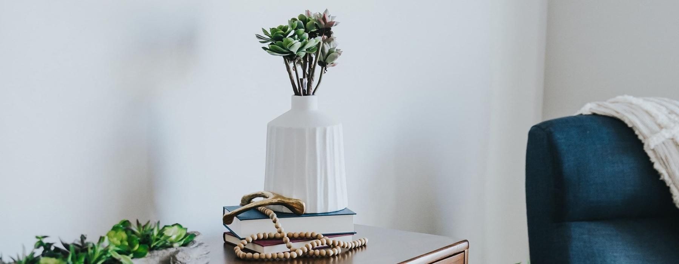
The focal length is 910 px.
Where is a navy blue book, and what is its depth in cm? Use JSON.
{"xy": [291, 222], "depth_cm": 162.4}
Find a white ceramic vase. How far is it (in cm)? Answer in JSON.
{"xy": [306, 158], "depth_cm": 165.3}
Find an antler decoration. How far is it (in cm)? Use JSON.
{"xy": [264, 202], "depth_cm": 161.8}
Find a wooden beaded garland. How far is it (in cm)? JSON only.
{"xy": [288, 244], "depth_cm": 157.3}
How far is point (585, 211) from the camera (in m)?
1.992
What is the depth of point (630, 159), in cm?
205.2
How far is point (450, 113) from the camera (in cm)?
252.1
